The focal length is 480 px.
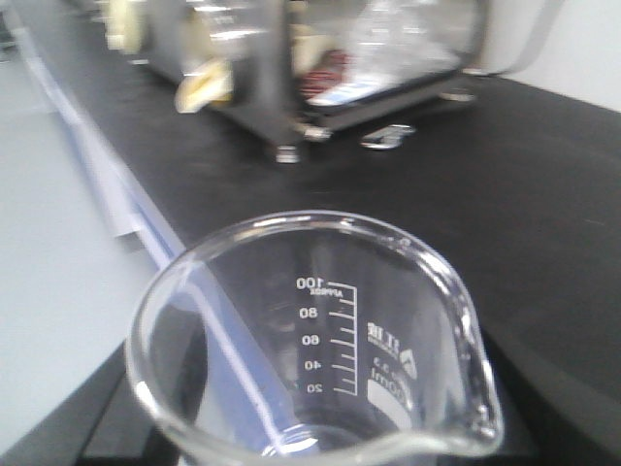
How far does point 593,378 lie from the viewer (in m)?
0.37

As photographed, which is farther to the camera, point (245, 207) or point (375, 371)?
point (245, 207)

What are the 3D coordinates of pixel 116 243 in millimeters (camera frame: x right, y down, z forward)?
(-734, 101, 1835)

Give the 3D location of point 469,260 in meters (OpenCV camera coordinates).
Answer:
(0.164, 0.045, 0.494)

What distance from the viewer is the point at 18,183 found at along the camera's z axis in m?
2.25

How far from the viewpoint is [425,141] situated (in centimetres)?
72.3

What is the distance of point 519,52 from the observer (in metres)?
0.92

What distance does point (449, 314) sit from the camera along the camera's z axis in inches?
4.14

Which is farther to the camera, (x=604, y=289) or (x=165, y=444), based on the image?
(x=604, y=289)

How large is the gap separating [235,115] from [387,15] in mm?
276

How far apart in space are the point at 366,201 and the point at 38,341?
1281mm

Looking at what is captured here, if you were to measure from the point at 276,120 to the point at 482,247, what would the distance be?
31.5 cm

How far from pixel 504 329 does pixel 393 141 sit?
375 mm

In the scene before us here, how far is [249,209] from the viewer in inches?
23.48

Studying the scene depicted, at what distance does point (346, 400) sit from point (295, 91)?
0.53 m

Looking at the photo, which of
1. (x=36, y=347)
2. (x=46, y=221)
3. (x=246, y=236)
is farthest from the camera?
(x=46, y=221)

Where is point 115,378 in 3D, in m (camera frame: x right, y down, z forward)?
(-0.035, 0.029, 0.086)

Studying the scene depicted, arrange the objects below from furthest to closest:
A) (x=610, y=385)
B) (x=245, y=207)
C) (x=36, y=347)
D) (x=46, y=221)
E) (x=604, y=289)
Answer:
(x=46, y=221)
(x=36, y=347)
(x=245, y=207)
(x=604, y=289)
(x=610, y=385)

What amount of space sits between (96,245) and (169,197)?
135.8 cm

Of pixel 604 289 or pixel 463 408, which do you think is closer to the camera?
pixel 463 408

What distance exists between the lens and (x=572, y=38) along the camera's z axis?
0.83 metres

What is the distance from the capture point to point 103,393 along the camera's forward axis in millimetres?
83

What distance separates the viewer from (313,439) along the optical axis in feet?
0.49
